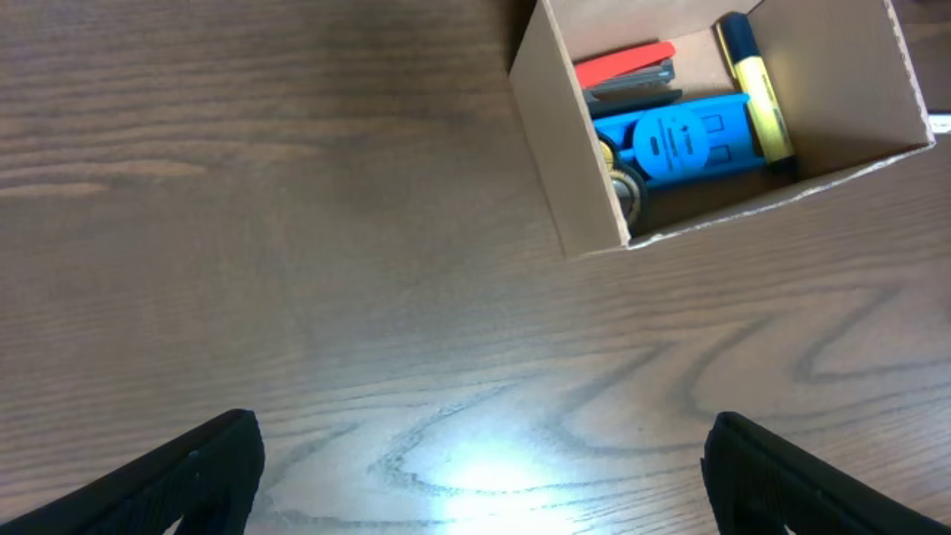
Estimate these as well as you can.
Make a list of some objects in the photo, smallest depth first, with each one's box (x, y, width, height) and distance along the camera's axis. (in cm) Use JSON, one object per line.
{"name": "cardboard box", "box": [510, 0, 425, 257], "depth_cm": 28.2}
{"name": "black tape roll", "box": [609, 163, 39, 69], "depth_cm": 31.5}
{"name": "blue plastic case", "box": [594, 94, 173, 95], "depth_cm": 32.7}
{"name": "yellow highlighter pen", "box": [716, 13, 79, 156], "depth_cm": 33.9}

